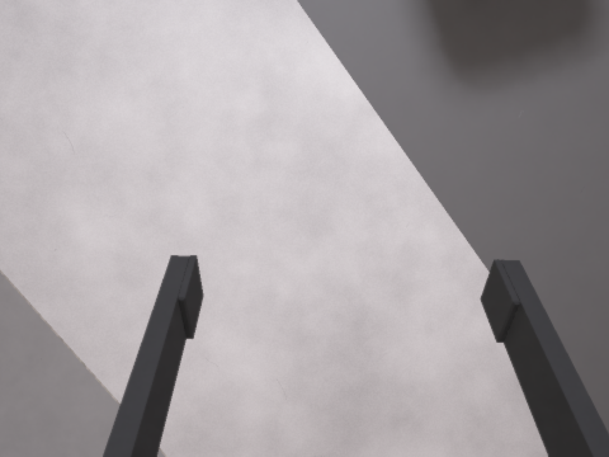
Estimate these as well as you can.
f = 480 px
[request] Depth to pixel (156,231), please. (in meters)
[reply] 0.258
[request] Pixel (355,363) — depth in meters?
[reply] 0.267
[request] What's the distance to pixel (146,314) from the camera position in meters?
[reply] 0.259
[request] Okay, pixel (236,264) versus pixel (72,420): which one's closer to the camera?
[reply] pixel (236,264)
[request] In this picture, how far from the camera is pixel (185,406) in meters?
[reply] 0.262
